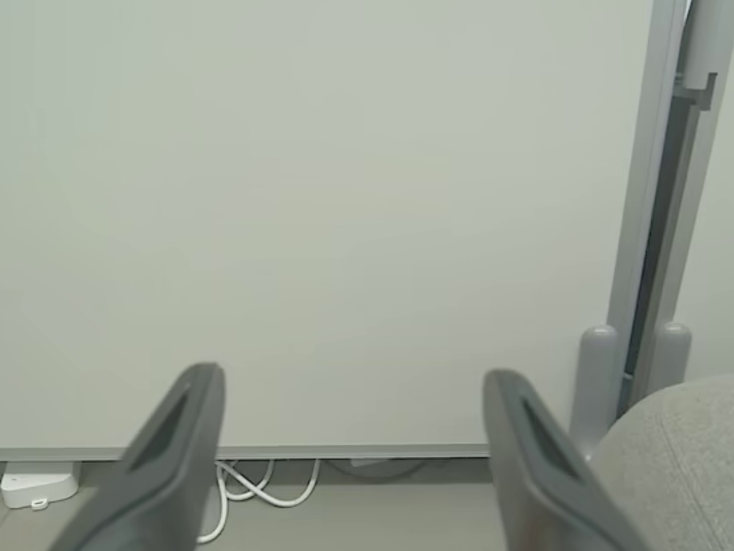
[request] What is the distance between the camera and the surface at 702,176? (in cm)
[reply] 65.6 cm
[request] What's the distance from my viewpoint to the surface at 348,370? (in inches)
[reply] 29.7 in
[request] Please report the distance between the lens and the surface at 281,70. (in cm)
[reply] 63.1 cm
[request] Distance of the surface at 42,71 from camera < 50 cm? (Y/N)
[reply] N
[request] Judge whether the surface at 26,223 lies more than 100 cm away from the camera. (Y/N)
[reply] N
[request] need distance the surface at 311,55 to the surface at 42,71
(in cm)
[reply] 25.7 cm
